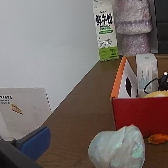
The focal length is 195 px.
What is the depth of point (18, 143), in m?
0.099
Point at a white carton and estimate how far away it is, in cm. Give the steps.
Location: (146, 72)
Edges: (136, 75), (157, 74)
Apparent size = √((157 - 136)² + (75 - 74)²) = 21 px
True size ≈ 4.3 cm
Depth = focal length × true size / apparent size = 195 × 4.3 / 21 = 39.9 cm
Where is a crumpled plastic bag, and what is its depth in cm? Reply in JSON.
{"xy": [117, 150], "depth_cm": 20.6}
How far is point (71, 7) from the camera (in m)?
0.793
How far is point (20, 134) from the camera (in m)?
1.178
